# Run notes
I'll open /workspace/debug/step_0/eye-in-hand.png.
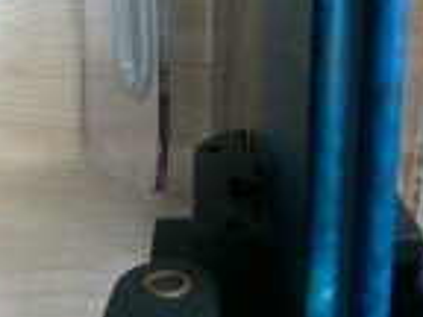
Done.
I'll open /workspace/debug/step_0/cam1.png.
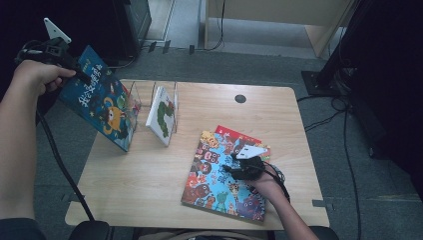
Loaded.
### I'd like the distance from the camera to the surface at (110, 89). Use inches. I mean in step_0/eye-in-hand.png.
It's roughly 12.1 in from the lens.

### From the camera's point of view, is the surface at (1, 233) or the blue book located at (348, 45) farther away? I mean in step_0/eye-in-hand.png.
It's the surface at (1, 233).

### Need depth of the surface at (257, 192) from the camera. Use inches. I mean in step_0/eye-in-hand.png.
About 3.8 in from the camera.

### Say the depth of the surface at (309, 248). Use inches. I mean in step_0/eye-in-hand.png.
Approximately 2.6 in.

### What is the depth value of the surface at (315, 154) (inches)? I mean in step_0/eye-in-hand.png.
The camera is 2.6 in from the surface at (315, 154).

